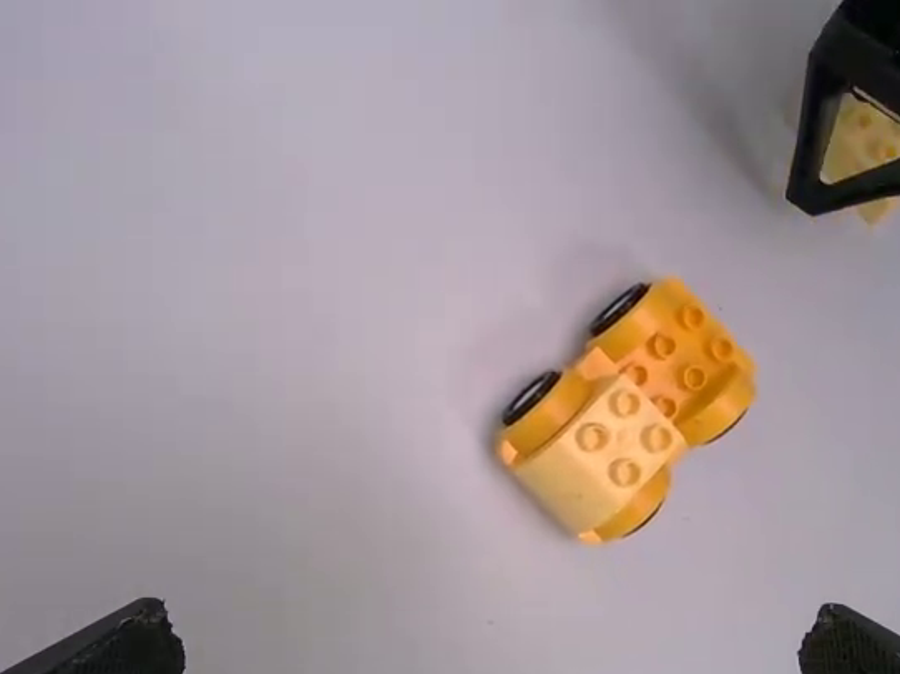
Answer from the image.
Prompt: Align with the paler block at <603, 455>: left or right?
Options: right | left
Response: right

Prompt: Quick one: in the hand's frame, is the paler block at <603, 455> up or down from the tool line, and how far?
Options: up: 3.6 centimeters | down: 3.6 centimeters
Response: down: 3.6 centimeters

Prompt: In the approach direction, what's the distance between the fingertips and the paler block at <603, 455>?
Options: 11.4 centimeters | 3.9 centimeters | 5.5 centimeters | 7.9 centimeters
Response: 11.4 centimeters

